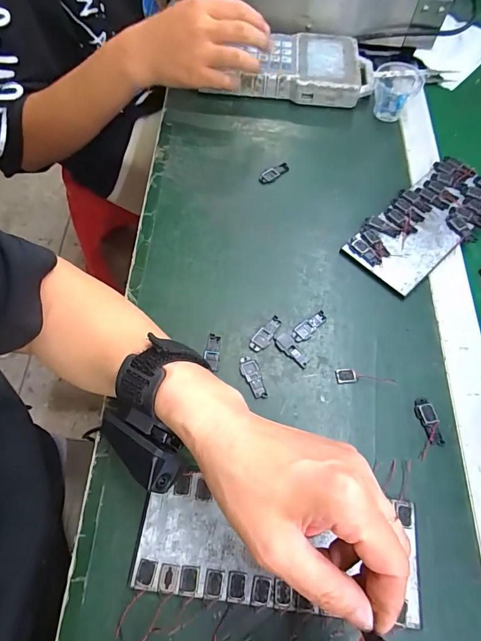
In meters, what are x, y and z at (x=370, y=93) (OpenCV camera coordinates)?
(0.168, -0.291, 0.504)

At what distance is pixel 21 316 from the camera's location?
0.291 meters

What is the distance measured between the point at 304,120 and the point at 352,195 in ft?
0.408

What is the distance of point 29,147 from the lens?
543 mm

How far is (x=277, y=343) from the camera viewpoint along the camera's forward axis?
0.348 meters

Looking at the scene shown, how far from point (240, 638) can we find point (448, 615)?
14.7 centimetres

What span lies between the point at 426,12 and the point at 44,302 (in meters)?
0.582

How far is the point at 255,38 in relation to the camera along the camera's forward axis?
0.417 metres

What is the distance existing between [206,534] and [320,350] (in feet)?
0.592

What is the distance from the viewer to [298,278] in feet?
1.256

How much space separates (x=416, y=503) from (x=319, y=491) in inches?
6.33

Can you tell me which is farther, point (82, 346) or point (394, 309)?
point (394, 309)

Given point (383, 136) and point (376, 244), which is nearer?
point (376, 244)

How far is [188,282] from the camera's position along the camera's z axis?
38.0 cm

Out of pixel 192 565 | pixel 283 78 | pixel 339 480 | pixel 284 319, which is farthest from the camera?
pixel 283 78

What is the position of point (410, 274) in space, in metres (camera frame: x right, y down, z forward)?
(0.170, -0.045, 0.379)

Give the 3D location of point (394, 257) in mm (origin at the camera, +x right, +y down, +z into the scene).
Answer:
(156, -63, 386)

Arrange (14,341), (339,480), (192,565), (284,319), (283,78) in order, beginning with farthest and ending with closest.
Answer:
(283,78) → (284,319) → (14,341) → (192,565) → (339,480)

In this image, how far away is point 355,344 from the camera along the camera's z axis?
35.2 cm

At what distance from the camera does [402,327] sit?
0.361 metres

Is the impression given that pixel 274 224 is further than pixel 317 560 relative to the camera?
Yes

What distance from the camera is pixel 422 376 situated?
0.338m

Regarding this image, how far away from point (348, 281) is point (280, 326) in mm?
90
